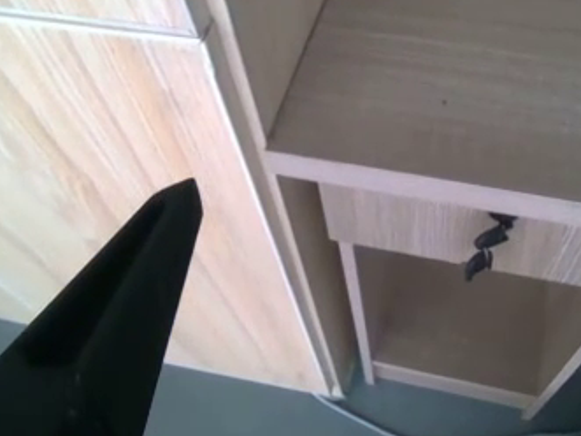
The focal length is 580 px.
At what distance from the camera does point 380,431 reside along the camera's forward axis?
99.7 centimetres

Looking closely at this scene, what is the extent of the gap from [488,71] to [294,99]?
0.155m

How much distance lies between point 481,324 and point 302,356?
0.333m

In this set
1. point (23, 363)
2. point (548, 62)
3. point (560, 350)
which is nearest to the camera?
point (23, 363)

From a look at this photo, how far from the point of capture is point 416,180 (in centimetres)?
39.6

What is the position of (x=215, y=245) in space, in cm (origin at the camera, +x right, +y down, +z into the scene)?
(-6.9, 2.6, 55.4)

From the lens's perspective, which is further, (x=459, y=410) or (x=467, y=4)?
(x=459, y=410)

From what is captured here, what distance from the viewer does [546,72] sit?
0.425m

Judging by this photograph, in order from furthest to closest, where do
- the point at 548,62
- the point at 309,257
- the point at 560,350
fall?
1. the point at 560,350
2. the point at 309,257
3. the point at 548,62

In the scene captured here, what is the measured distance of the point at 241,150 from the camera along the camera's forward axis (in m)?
0.408

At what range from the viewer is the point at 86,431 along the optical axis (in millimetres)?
86

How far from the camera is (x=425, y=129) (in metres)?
0.412

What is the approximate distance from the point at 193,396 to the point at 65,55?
0.842 m

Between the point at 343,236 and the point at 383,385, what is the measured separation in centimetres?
58.7

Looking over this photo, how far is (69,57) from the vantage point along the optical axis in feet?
1.213

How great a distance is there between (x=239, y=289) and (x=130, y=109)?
0.945 ft

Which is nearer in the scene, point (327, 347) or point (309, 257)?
point (309, 257)

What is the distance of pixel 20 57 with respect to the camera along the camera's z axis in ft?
1.259

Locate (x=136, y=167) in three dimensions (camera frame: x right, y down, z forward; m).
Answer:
(-0.118, -0.039, 0.464)

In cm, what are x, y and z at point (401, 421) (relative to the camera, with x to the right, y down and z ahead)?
(19.9, 36.4, 100.0)

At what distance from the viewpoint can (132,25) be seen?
330 millimetres

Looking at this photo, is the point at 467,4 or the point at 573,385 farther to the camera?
the point at 573,385

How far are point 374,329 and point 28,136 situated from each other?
0.584 m
